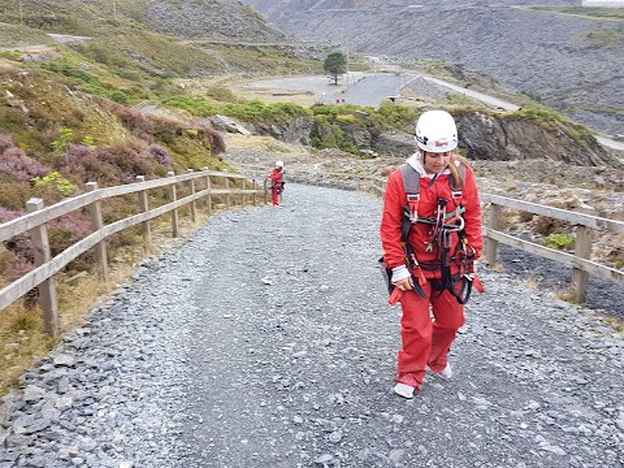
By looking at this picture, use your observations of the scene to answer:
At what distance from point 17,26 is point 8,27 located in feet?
9.63

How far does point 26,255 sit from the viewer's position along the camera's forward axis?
671 cm

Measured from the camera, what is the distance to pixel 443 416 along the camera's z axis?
4.13 metres

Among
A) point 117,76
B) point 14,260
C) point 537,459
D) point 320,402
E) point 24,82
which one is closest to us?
point 537,459

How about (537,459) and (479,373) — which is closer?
(537,459)

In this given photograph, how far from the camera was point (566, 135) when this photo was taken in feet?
197

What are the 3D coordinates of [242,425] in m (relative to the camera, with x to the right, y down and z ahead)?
(-0.54, 1.48, 3.97)

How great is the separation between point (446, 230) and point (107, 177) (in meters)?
9.22

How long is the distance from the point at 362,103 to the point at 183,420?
6712 centimetres

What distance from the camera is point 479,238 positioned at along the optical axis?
430cm

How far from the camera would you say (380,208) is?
1710 cm

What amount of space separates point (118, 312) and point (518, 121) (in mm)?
59637

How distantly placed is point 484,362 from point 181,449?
9.76 feet

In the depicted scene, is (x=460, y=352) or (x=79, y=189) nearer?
(x=460, y=352)

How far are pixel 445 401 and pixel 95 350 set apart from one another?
11.1ft

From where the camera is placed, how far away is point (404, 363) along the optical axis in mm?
4481

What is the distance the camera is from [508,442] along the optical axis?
12.5ft

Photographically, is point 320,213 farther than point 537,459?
Yes

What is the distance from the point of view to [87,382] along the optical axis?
450cm

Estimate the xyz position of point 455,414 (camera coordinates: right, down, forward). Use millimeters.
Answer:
(1133, 1425, 4171)

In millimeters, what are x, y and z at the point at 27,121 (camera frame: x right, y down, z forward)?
(-6935, -2748, 12289)

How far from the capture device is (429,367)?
480 cm

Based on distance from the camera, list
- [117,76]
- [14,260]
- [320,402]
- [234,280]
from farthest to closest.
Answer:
[117,76]
[234,280]
[14,260]
[320,402]
